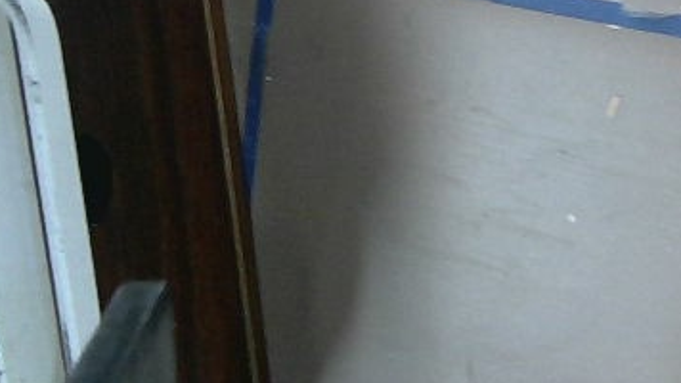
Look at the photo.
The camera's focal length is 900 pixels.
| distance camera to the handle (centimetres) | 31.3 |
| the handle L/R | left |
